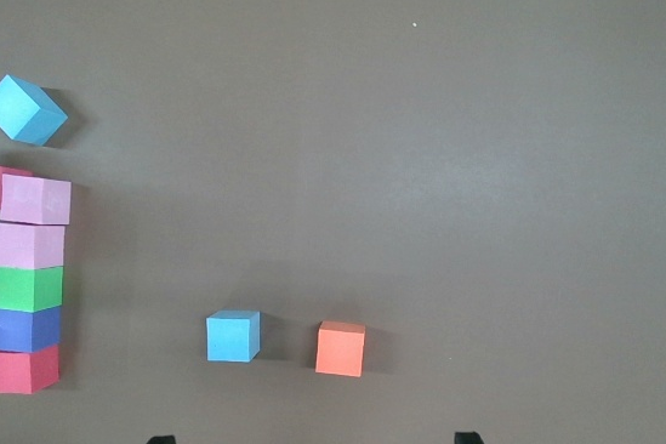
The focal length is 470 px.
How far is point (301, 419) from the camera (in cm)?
70.4
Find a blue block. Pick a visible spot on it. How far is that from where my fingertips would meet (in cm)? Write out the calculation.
Where the fingertips would meet: pixel (316, 442), depth ≈ 16.4 cm
Blue block: pixel (20, 106), depth ≈ 62.0 cm
Ahead = object depth − fingertip depth = 62.0 − 16.4 = 45.6 cm
Right of the fingertips ≈ -42.6 cm
Down from the fingertips ≈ -28.0 cm
Distance = √(ahead² + right² + down²) = √(45.6² + (-42.6)² + (-28.0)²) = 68.4 cm
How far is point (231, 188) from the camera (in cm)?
67.6
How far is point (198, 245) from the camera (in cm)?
68.6
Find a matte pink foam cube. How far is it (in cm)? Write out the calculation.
Pixel: (22, 245)
Opposite edges: (27, 268), (29, 226)
Apparent span = √((29 − 27)² + (268 − 226)²) = 42 px
Physical span ≈ 5.8 cm
Distance from the camera = focal length × physical span / apparent span = 470 × 5.8 / 42 = 64.9 cm
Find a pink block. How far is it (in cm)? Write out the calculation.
Pixel: (38, 201)
Opposite edges: (34, 223), (37, 179)
Apparent span = √((37 − 34)² + (223 − 179)²) = 44 px
Physical span ≈ 6.2 cm
Distance from the camera = focal length × physical span / apparent span = 470 × 6.2 / 44 = 66.2 cm
